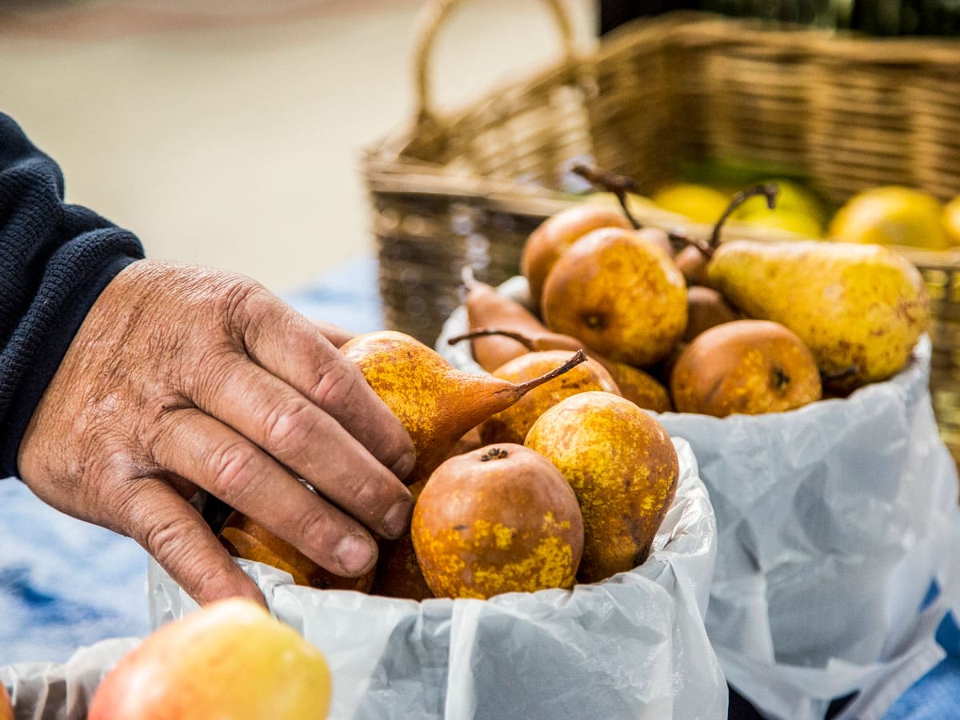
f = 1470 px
[request] Does the yellow fruit in basket at [830, 302] have a width larger than 100 mm?
Options: No | Yes
[reply] No
[request] Does the pear at [434, 392] have a width larger than 200 mm?
Options: No | Yes
[reply] No
[request] distance camera the pear at [434, 392]
Options: 324 mm | 1022 mm | 576 mm
[reply] 576 mm
[request] Can you tell how far the yellow fruit in basket at [830, 302] is from the camera?
Options: 506 mm | 722 mm
[reply] 722 mm
